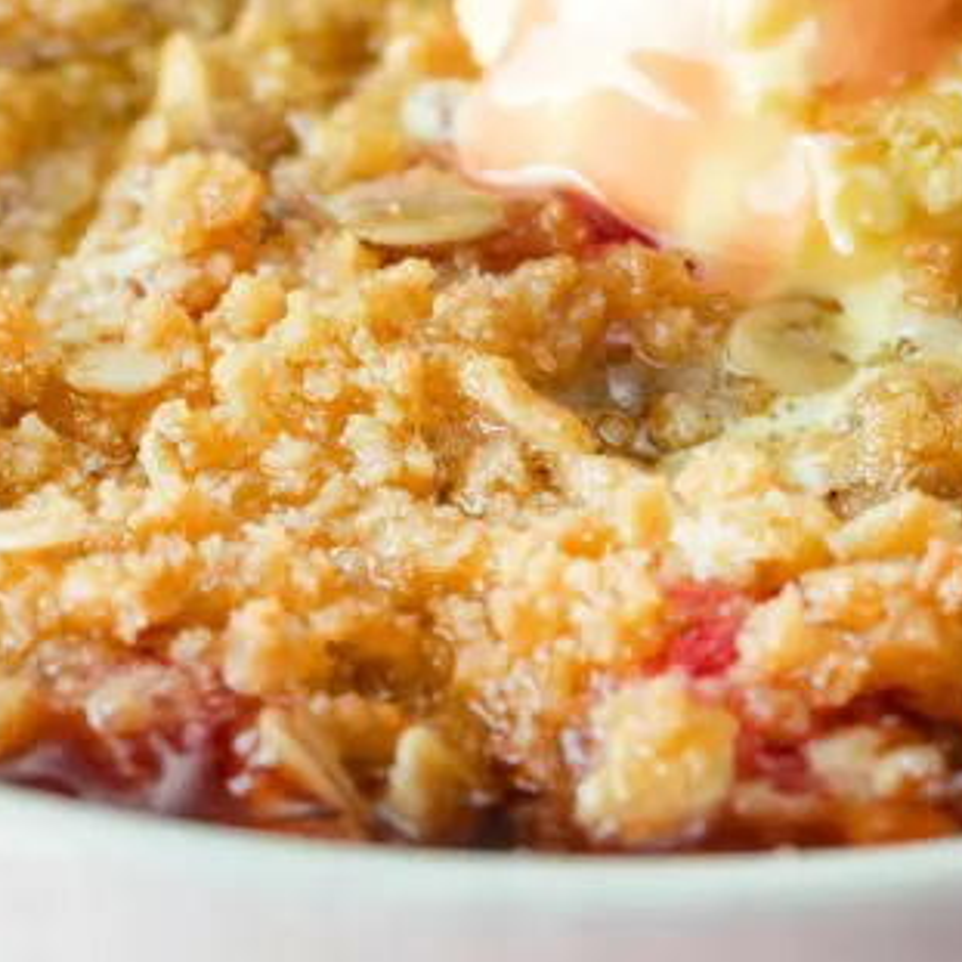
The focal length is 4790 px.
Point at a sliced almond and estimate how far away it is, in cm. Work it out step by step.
Location: (419, 211)
Endpoints: (329, 211), (505, 211)
Apparent size = 505 - 329 = 176 px
True size ≈ 1.4 cm
Distance = focal length × true size / apparent size = 4790 × 1.4 / 176 = 38.1 cm
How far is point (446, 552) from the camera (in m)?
0.337
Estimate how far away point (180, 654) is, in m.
0.330
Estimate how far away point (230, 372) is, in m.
0.353
